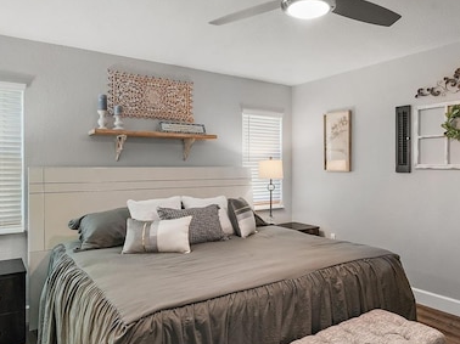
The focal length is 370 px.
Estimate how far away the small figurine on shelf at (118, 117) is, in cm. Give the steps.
Opposite edges: (118, 104), (118, 129)
Real span ~ 24.0 cm
Apparent span = 129 - 104 = 25 px
Distance = focal length * real span / apparent span = 370 * 24.0 / 25 = 355.2 cm
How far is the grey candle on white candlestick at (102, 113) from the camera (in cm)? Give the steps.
Opposite edges: (102, 93), (102, 128)
Real span ~ 32.9 cm
Apparent span = 128 - 93 = 35 px
Distance = focal length * real span / apparent span = 370 * 32.9 / 35 = 347.8 cm
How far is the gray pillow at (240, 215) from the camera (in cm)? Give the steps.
Opposite edges: (233, 197), (246, 237)
Real span ~ 38.5 cm
Apparent span = sqrt((246 - 233)**2 + (237 - 197)**2) = 42 px
Distance = focal length * real span / apparent span = 370 * 38.5 / 42 = 339.2 cm
